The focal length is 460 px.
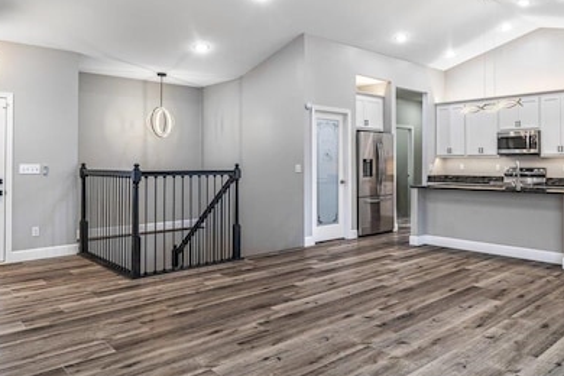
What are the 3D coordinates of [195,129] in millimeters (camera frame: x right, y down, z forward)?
(-1600, -1140, 9182)

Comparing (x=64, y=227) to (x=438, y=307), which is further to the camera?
(x=64, y=227)

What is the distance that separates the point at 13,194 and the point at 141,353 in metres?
4.06

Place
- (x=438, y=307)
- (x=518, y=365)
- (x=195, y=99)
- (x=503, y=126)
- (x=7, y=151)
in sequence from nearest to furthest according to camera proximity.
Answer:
(x=518, y=365)
(x=438, y=307)
(x=7, y=151)
(x=503, y=126)
(x=195, y=99)

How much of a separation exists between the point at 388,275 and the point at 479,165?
4420 mm

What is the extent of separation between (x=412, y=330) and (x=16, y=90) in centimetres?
565

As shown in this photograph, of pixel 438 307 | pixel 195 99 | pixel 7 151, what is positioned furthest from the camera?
pixel 195 99

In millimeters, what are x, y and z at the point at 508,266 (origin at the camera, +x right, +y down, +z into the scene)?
(2622, 916, 5026)

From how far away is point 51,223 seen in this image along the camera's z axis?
6.63m

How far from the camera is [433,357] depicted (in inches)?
111

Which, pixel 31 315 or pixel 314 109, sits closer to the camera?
pixel 31 315

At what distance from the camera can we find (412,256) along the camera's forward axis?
5.78 metres

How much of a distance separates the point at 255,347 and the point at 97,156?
5.99 metres

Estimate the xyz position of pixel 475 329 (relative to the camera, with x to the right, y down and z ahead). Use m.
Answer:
(1.43, 1.04, 3.26)

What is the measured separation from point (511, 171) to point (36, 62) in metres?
6.63

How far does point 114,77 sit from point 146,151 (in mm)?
1350

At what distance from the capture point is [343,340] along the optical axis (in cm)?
320

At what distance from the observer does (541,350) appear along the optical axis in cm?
283

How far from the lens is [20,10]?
5373 millimetres

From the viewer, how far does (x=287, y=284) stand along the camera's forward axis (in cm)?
474

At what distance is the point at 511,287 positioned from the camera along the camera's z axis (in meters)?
4.25

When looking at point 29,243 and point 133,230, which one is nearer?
point 133,230

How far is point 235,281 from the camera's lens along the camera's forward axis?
16.2 ft
